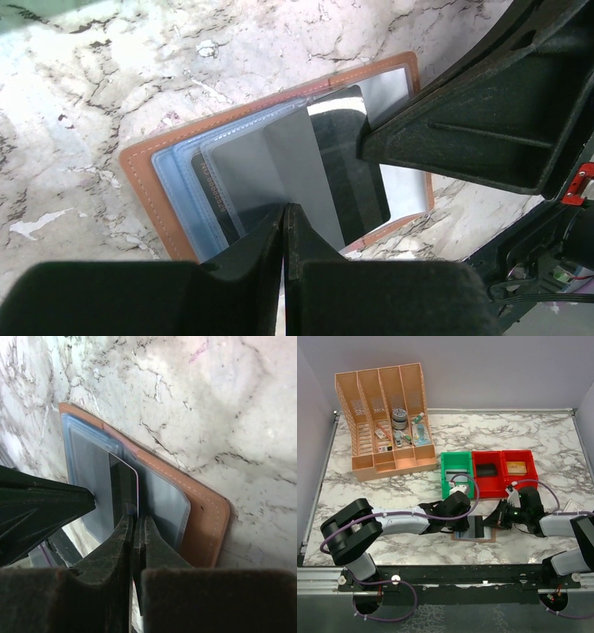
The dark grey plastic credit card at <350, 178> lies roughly 4.3 centimeters from the fingertips.
